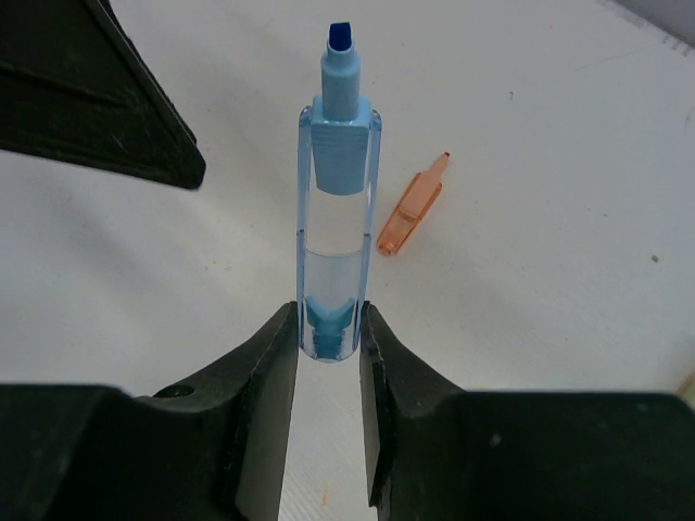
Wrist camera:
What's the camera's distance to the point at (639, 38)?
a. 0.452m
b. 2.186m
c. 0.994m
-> a
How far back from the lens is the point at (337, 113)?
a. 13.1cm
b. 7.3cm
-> a
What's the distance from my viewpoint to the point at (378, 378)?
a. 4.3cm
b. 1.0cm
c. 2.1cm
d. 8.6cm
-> d
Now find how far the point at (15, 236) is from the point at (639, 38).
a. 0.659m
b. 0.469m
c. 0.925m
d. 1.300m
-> a
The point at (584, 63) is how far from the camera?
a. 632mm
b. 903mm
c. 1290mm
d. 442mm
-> d
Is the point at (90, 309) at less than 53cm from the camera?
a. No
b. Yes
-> b
